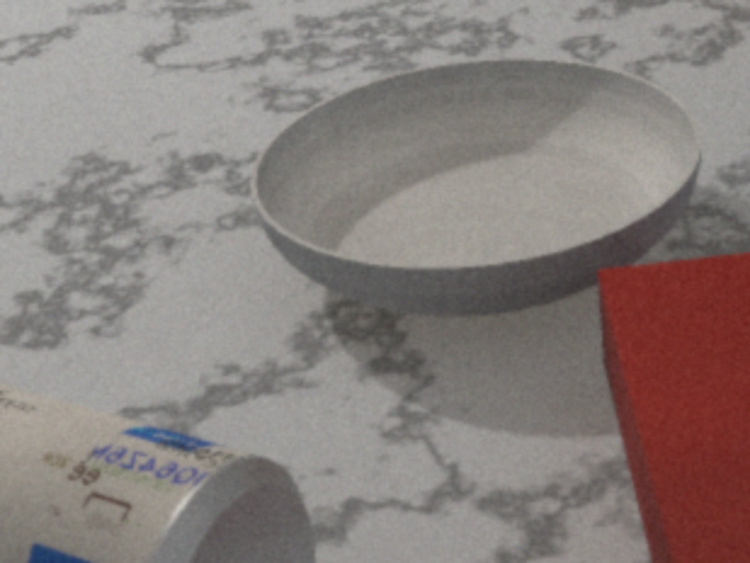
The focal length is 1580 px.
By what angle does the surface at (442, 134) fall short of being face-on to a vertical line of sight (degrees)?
~41°
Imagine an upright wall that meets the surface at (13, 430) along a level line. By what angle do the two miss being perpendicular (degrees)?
~0°
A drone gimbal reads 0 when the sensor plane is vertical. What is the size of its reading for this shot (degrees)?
~31°
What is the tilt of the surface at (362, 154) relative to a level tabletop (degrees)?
~45°
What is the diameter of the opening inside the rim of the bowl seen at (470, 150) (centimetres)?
~11.3 centimetres
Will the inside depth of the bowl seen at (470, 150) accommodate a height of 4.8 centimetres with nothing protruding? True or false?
false
